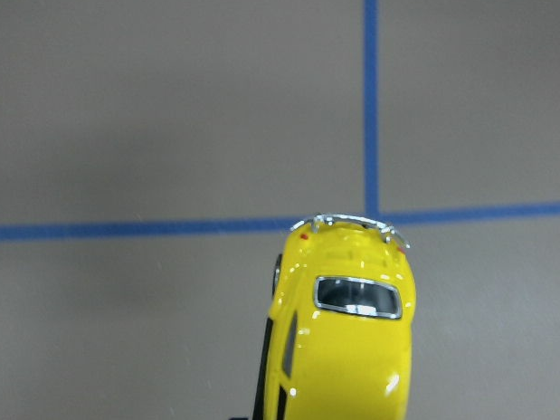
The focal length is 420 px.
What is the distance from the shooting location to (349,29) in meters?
0.283

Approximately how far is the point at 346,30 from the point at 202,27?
0.096 m

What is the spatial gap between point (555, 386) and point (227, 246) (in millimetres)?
267

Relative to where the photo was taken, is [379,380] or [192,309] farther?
[192,309]

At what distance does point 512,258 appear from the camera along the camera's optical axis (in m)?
0.304

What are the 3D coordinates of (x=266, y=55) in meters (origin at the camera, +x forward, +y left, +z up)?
(0.276, 0.009, 0.102)

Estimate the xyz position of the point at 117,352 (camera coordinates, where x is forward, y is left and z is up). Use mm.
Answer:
(267, 104, -91)

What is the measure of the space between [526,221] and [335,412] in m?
0.264

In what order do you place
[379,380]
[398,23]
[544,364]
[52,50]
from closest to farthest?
1. [379,380]
2. [52,50]
3. [398,23]
4. [544,364]

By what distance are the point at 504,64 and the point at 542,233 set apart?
0.126 metres

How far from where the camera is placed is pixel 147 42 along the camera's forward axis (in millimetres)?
265

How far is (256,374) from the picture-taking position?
278 millimetres

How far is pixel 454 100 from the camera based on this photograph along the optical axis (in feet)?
0.968

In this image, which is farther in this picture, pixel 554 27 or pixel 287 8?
pixel 554 27

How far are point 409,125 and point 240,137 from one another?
118mm

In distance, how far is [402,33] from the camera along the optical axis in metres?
0.288

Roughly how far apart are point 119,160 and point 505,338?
296 mm

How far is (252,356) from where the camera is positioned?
0.279 m

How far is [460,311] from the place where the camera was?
0.981ft

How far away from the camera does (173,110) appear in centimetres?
26.8

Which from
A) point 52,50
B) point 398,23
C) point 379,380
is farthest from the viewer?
point 398,23

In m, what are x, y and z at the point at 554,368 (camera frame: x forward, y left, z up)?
(0.311, -0.204, -0.119)

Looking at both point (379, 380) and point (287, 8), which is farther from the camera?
point (287, 8)
